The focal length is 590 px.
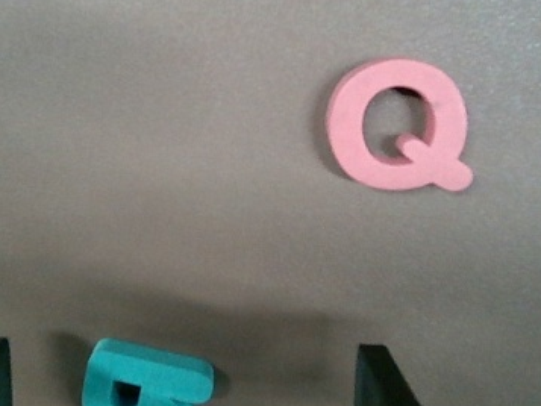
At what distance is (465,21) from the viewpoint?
5.60 inches

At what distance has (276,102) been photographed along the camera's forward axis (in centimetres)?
14.6

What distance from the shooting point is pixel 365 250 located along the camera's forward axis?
15.7 centimetres

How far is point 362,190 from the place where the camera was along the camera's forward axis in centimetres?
15.3

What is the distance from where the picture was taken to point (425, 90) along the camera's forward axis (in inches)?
5.53

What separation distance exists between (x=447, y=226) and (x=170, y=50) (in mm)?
84

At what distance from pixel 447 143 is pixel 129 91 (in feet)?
0.26

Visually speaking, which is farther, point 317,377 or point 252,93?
point 317,377

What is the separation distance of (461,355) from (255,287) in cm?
5.8

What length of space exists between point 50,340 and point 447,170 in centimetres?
11.5

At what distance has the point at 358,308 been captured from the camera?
6.36 inches

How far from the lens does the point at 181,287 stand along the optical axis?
0.16m

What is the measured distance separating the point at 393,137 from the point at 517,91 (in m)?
0.03

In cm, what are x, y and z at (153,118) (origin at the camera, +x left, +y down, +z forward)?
(3.0, -2.2, 14.7)

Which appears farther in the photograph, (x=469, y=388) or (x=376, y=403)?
(x=469, y=388)

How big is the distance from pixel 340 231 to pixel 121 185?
2.28 inches

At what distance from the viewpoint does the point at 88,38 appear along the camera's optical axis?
0.14 m

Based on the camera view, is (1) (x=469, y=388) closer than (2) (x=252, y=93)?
No

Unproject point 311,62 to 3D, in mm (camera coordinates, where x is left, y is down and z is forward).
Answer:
(-10, -35, 144)

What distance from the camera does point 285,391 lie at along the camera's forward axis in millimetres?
168

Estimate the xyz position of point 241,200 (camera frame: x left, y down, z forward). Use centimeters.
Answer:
(0.8, -0.1, 15.3)
